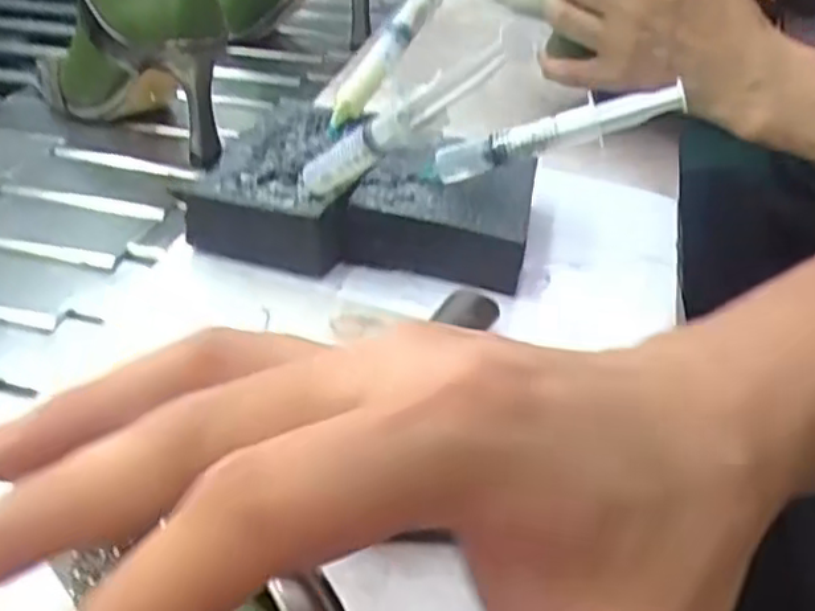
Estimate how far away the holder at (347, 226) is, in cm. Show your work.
Edges: (187, 188), (522, 266)
True size: about 17.9 cm
Apparent size = sqrt((522 - 187)^2 + (266 - 188)^2) = 344 px
Focal length: about 860 px
Depth = focal length * true size / apparent size = 860 * 17.9 / 344 = 44.7 cm
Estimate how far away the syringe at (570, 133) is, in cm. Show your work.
Edges: (420, 173), (684, 96)
True size: about 13.2 cm
Apparent size = sqrt((684 - 420)^2 + (173 - 96)^2) = 275 px
Depth = focal length * true size / apparent size = 860 * 13.2 / 275 = 41.3 cm
